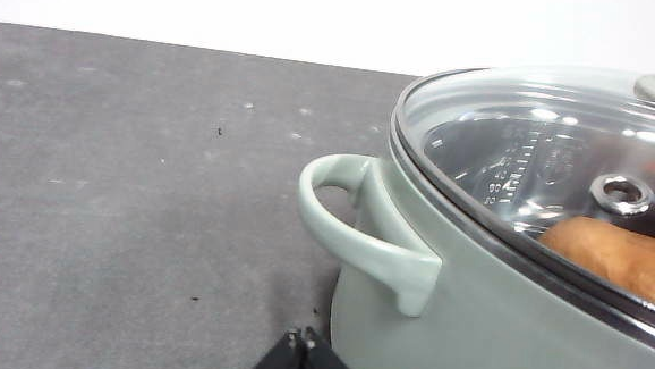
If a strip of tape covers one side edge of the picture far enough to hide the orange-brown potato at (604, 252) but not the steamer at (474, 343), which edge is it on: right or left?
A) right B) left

A)

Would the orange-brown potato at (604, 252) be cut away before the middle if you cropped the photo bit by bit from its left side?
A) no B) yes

A)

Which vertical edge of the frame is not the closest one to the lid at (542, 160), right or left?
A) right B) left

B)

